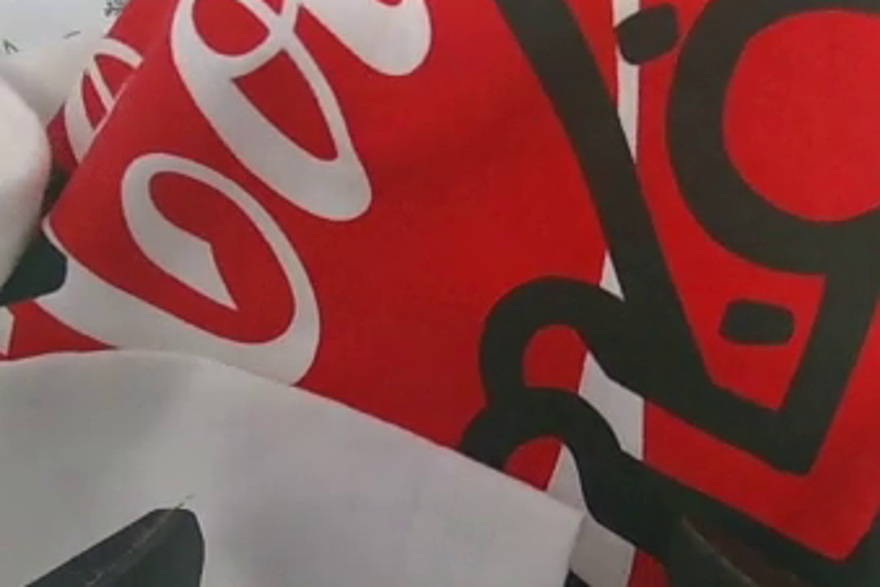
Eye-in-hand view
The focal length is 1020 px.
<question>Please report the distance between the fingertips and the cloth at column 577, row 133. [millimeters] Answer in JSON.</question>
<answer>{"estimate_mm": 61}</answer>
